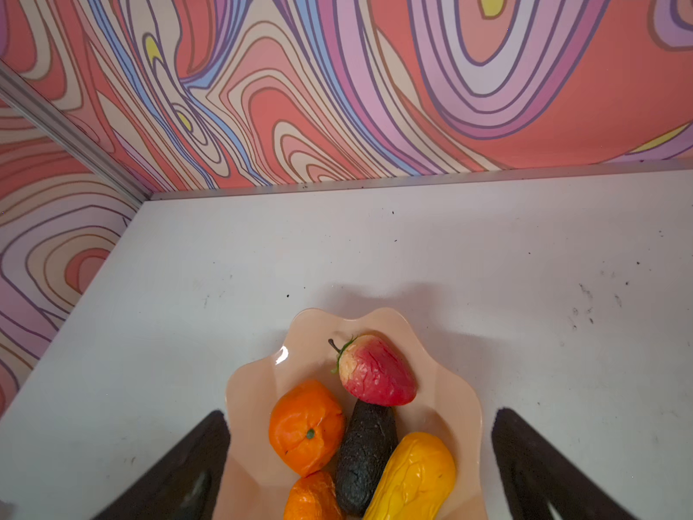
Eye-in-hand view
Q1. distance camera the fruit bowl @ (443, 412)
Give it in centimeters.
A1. 25.6 cm

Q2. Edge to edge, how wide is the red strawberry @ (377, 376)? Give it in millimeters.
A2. 62 mm

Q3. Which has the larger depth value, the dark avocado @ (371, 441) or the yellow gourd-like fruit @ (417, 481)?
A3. the dark avocado

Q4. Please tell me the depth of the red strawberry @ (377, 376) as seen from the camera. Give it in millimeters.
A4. 254 mm

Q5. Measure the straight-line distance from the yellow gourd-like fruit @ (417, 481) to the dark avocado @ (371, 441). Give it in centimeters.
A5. 4.8 cm

